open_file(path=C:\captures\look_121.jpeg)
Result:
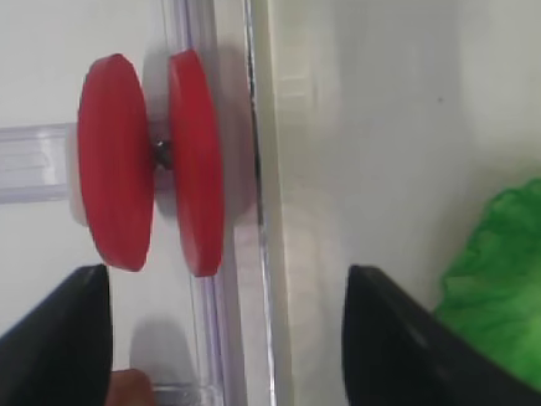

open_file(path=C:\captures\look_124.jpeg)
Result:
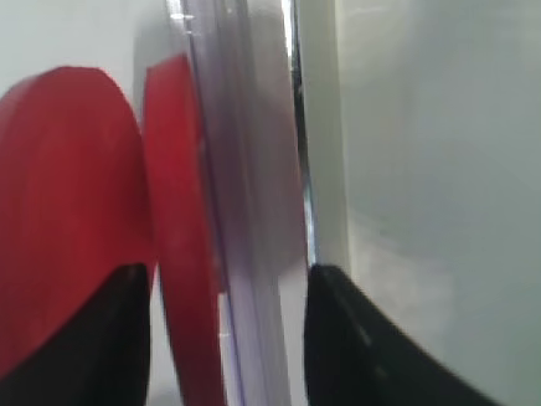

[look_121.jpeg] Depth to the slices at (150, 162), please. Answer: about 25 centimeters
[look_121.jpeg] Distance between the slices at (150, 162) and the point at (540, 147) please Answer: about 16 centimeters
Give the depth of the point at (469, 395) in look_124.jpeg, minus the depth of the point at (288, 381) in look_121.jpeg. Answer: -21 centimeters
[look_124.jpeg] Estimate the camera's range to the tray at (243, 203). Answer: about 18 centimeters
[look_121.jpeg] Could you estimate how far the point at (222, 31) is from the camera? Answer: about 25 centimeters
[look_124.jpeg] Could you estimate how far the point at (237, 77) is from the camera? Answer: about 16 centimeters
